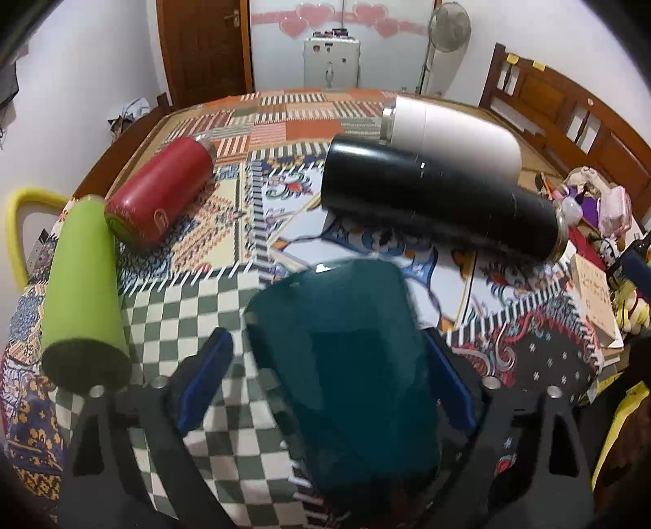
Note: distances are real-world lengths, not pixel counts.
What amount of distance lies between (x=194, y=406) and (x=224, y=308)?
8.6 centimetres

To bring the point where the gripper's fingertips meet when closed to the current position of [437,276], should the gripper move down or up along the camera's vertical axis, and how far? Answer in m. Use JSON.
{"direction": "up", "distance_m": 0.025}

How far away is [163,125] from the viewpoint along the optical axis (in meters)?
0.84

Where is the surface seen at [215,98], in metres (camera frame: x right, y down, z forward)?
(-1.159, -1.716, 2.018)

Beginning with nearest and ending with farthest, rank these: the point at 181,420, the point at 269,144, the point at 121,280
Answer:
the point at 181,420 < the point at 121,280 < the point at 269,144

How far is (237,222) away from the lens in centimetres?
20.1

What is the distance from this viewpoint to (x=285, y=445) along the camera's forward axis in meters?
0.10

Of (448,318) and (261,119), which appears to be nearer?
(448,318)

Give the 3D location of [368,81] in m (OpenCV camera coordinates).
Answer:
(0.360, -1.527, 1.693)

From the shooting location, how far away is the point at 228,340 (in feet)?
0.35

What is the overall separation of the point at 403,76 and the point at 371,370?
7.791ft

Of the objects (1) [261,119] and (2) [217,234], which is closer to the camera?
(2) [217,234]

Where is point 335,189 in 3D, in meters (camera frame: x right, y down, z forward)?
(0.007, -0.048, 0.159)

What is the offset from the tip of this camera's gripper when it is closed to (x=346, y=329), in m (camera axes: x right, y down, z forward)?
(0.007, -0.014, -0.054)

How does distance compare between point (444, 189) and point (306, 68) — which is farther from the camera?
point (306, 68)

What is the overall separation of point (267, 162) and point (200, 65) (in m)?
2.61

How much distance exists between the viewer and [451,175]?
0.474 feet

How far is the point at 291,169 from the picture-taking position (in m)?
0.25

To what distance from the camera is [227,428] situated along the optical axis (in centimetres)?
10.5

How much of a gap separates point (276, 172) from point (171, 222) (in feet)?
0.39

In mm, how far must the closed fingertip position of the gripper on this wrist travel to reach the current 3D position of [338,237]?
80

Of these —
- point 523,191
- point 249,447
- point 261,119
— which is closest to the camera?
point 249,447

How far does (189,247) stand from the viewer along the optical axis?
184 mm

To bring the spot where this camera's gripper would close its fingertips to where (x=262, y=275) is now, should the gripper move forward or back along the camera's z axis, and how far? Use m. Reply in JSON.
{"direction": "forward", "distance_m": 0.038}

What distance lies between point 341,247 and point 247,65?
6.656ft

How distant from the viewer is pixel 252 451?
0.322 feet

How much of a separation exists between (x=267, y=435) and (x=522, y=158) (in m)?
1.24
